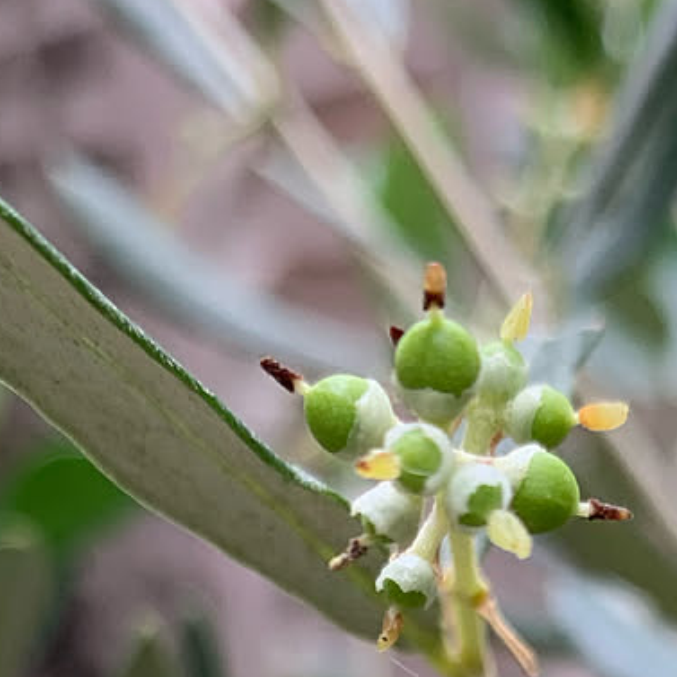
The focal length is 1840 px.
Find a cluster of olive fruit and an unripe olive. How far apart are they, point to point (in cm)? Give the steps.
Cluster of olive fruit: at (439, 460), depth ≈ 10.9 cm
Unripe olive: at (437, 367), depth ≈ 11.1 cm
Difference across the image ≈ 0.6 cm
Depth difference = 11.1 - 10.9 = 0.2 cm
Straight-line distance = √(difference across the image² + depth difference²) = √(0.6² + 0.2²) = 0.6 cm
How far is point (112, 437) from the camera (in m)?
0.115
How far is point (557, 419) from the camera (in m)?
0.112
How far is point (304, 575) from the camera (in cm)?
12.1
